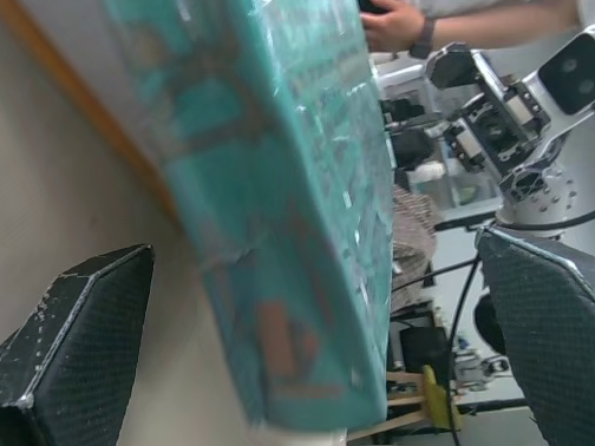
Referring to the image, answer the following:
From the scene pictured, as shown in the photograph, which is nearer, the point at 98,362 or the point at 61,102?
the point at 98,362

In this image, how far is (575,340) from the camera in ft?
0.23

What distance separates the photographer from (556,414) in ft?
0.25

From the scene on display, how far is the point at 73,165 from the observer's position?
0.10m

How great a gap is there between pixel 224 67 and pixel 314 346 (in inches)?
1.93

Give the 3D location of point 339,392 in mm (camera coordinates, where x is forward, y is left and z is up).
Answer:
(86, -8, -31)

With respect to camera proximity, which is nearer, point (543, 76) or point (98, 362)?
point (98, 362)

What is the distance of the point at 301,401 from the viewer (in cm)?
8.7

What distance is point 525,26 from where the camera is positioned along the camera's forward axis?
0.87m

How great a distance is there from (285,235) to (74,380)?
0.125 feet

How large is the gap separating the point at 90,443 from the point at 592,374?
7.4 cm

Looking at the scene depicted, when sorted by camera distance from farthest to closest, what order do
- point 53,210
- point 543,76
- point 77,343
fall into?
point 543,76, point 53,210, point 77,343

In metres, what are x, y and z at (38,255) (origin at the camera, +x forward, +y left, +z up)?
(0.088, 0.051, -0.006)

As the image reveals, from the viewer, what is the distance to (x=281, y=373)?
85 mm

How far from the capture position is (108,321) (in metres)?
0.07

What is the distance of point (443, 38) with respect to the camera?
849mm

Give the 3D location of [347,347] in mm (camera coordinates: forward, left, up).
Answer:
(83, -9, -22)

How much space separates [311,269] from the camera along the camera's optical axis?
0.256 feet

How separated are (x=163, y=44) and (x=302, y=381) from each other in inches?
2.42

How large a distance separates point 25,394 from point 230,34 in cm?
5.5

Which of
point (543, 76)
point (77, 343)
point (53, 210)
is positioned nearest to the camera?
point (77, 343)

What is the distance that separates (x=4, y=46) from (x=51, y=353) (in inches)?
2.39

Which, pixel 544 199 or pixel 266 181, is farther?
pixel 544 199
